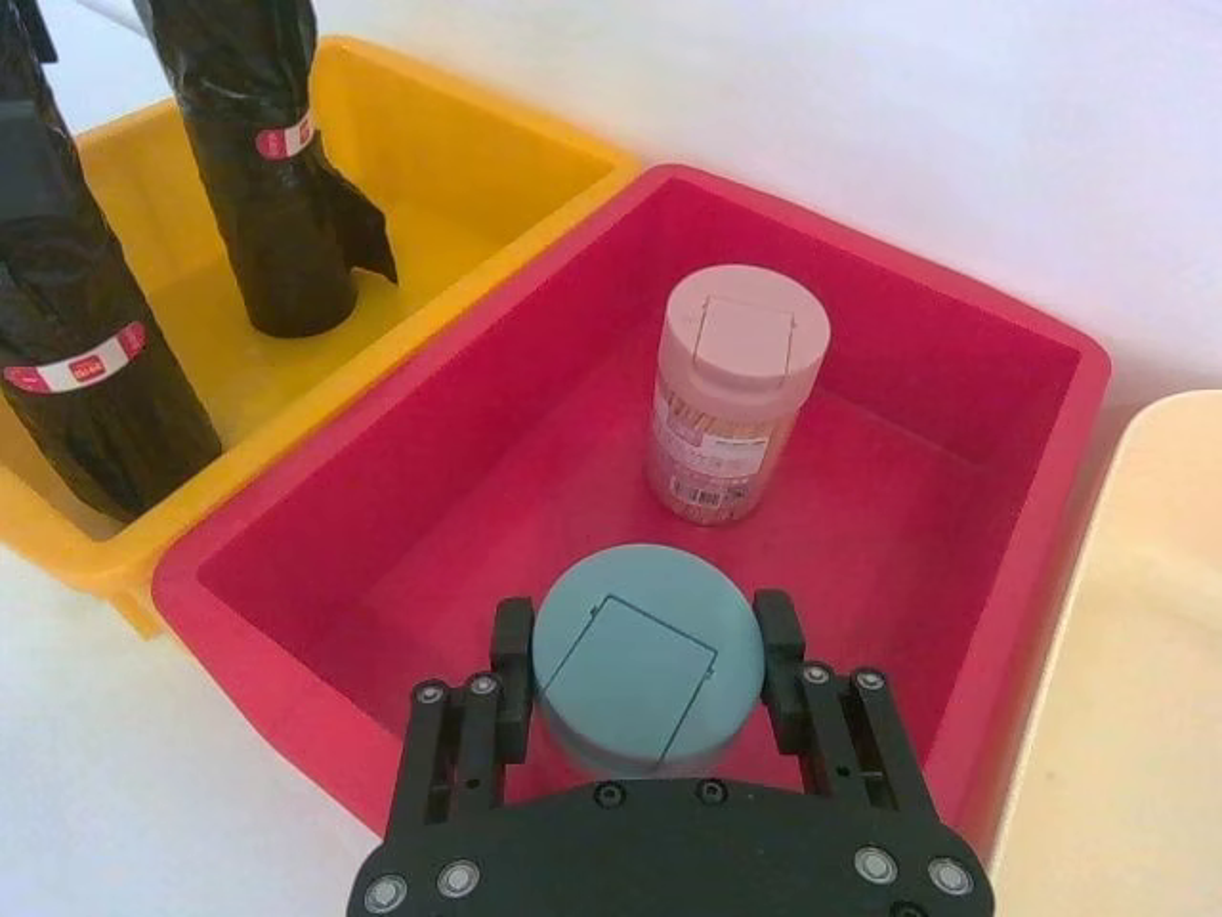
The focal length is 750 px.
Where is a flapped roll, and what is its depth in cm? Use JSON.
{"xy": [268, 191], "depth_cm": 26.5}
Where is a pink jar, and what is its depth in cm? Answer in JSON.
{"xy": [736, 402], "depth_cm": 21.8}
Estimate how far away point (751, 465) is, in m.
0.245
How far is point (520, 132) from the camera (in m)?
0.326
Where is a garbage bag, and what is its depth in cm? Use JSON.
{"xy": [79, 365], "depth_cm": 20.3}
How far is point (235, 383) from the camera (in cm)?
30.1
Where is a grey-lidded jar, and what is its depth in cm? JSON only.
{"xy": [631, 660], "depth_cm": 15.3}
